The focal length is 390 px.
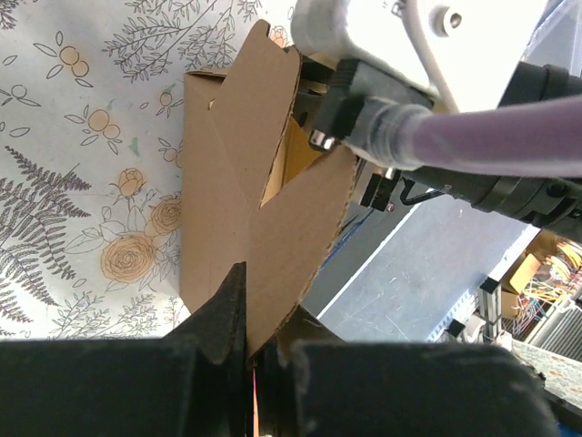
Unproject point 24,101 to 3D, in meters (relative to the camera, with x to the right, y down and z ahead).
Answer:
(-0.139, -0.061, 0.192)

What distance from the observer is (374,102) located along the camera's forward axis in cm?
7.8

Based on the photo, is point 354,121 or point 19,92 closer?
point 354,121

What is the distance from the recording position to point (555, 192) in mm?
143

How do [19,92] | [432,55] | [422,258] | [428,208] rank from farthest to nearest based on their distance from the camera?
1. [422,258]
2. [428,208]
3. [19,92]
4. [432,55]

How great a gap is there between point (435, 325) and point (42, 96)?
0.706 m

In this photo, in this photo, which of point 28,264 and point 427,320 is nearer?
point 28,264

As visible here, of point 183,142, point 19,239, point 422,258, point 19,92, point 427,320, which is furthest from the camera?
point 427,320

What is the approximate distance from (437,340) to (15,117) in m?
0.781

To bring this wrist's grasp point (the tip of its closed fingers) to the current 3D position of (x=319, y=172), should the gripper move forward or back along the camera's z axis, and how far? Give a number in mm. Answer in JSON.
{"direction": "back", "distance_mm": 57}

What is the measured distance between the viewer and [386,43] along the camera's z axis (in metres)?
0.075

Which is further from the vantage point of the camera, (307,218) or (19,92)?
(19,92)

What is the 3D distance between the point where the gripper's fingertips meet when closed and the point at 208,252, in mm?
97

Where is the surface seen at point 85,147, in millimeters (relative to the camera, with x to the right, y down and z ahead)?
(-121, -41, 221)

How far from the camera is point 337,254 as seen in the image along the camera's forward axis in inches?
16.82

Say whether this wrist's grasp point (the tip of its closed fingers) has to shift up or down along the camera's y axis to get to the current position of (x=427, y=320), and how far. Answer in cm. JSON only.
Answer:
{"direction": "down", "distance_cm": 15.5}

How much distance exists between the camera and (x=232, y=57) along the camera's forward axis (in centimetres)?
25.8

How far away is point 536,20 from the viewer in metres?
0.084

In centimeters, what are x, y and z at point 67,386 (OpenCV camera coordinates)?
(-1.8, 1.3, 2.9)

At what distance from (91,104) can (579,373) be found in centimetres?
294.4

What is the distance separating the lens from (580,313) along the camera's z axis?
338.2cm

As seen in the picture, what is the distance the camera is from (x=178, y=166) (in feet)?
0.869

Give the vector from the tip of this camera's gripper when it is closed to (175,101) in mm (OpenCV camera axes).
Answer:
(-61, -95, 97)

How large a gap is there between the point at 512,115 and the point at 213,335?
6.3 centimetres

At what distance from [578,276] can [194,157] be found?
12.913 ft

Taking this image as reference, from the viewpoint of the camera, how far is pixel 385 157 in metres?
0.076

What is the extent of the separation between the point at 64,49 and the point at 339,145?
0.182 meters
